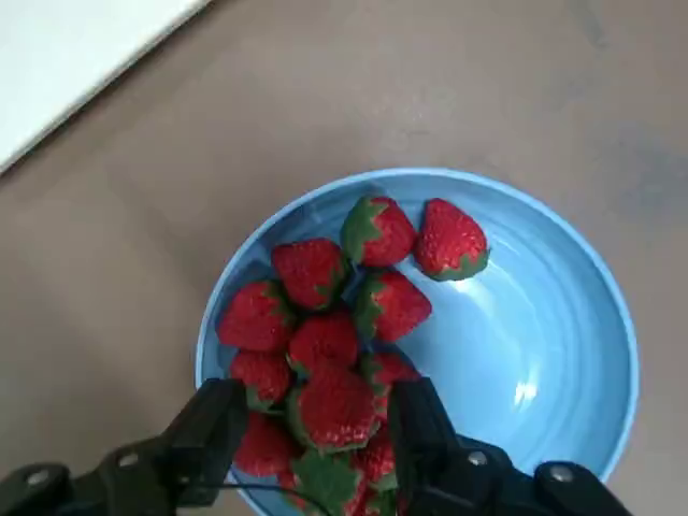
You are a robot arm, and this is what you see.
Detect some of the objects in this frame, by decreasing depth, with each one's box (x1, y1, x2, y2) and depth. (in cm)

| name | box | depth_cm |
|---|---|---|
| blue plate | [196, 169, 639, 479] | 20.2 |
| white board | [0, 0, 210, 174] | 19.2 |
| red strawberry | [234, 412, 301, 477] | 19.0 |
| red strawberry | [356, 425, 398, 491] | 18.8 |
| red strawberry | [229, 349, 291, 411] | 18.8 |
| red strawberry | [288, 310, 358, 374] | 18.5 |
| red strawberry | [360, 353, 420, 421] | 18.3 |
| red strawberry | [217, 281, 296, 353] | 17.9 |
| red strawberry | [272, 239, 350, 310] | 17.6 |
| red strawberry | [355, 270, 432, 343] | 17.3 |
| red strawberry | [292, 449, 367, 516] | 17.1 |
| red strawberry | [414, 199, 489, 281] | 17.0 |
| red strawberry | [341, 196, 416, 267] | 16.8 |
| red strawberry | [287, 362, 379, 454] | 16.7 |

